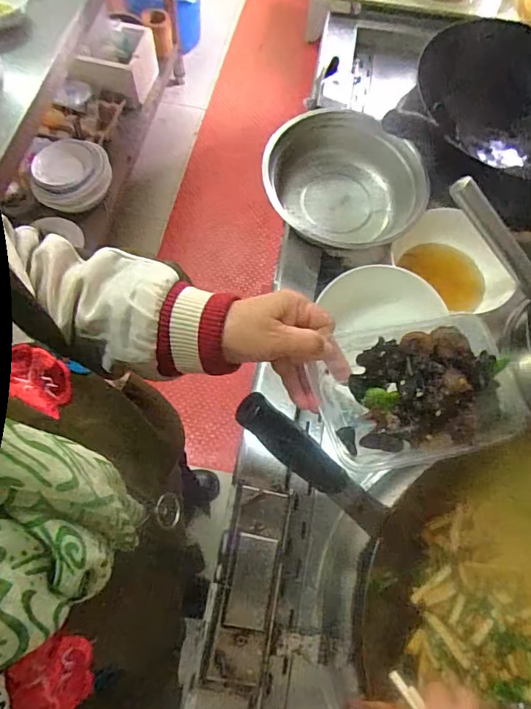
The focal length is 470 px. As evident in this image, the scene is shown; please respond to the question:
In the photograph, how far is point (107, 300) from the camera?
377 mm

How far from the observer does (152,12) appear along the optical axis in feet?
6.47

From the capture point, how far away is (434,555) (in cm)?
54.9

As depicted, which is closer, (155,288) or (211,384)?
(155,288)

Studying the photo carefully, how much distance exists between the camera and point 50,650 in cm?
23.2

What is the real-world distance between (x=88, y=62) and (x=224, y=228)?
768 mm

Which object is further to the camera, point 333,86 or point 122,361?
point 333,86

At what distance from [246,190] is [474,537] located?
5.327ft

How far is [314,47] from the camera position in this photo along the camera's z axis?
6.934 ft

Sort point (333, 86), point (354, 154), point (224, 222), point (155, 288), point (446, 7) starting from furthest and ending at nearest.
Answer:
point (224, 222), point (446, 7), point (333, 86), point (354, 154), point (155, 288)

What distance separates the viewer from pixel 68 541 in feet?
0.62

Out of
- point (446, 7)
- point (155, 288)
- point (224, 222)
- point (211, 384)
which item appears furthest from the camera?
point (224, 222)

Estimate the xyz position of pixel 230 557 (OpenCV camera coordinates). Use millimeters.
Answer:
(-42, 246, 574)

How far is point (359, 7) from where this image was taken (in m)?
1.06

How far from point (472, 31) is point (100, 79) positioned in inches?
55.55

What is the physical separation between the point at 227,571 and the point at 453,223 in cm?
60.8

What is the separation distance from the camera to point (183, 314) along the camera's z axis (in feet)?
1.26

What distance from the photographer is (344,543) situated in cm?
67.2

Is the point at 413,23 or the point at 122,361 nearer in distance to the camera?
the point at 122,361

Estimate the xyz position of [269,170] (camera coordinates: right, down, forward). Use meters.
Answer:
(0.006, -0.290, 0.747)

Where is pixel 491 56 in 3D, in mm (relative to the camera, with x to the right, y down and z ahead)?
(429, -565, 899)

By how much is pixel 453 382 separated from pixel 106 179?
147.5 centimetres

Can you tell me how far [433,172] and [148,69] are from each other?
135.1 cm
